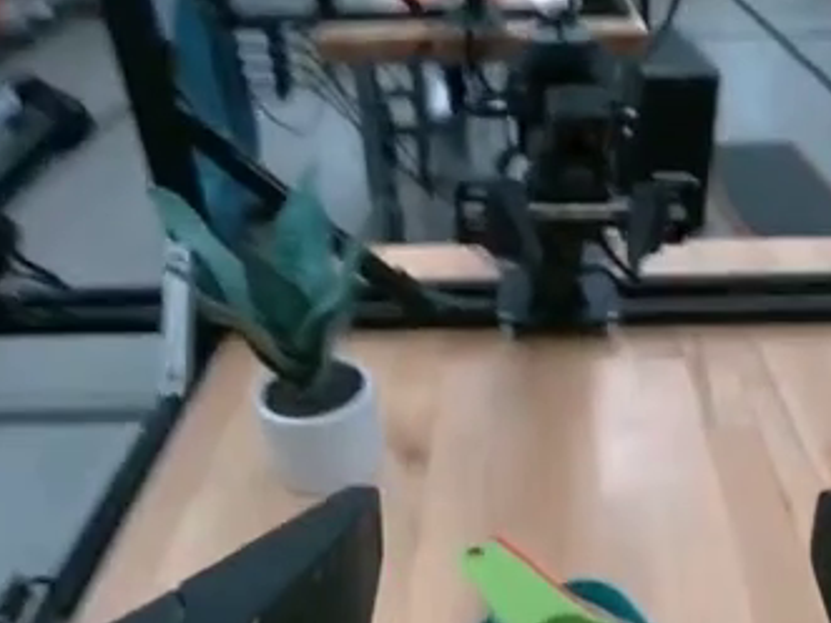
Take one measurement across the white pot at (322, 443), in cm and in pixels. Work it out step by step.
Real size ≈ 8.8 cm
Edge pixels: (266, 444), (376, 420)
Apparent size = √((376 − 266)² + (444 − 420)²) = 113 px
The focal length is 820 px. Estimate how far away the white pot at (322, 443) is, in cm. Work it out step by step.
Distance = focal length × real size ÷ apparent size = 820 × 8.8 ÷ 113 = 63.9 cm
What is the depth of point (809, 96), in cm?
394.3
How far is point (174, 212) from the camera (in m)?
0.57
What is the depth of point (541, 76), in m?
0.63
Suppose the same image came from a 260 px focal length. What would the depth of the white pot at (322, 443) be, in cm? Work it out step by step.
Distance = focal length × real size ÷ apparent size = 260 × 8.8 ÷ 113 = 20.2 cm
